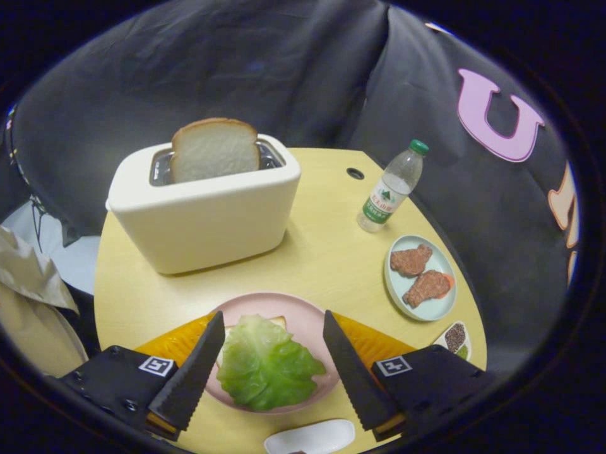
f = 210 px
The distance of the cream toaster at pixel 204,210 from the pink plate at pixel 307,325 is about 0.21 m.
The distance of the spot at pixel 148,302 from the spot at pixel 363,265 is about 0.36 m.
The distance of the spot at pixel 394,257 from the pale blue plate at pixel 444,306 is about 0.17 m.
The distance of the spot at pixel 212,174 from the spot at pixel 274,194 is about 0.07 m.
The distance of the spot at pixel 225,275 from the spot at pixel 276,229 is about 0.11 m.
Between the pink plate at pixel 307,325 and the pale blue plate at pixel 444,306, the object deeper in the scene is the pale blue plate.
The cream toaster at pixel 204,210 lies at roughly 0.18 m from the camera.
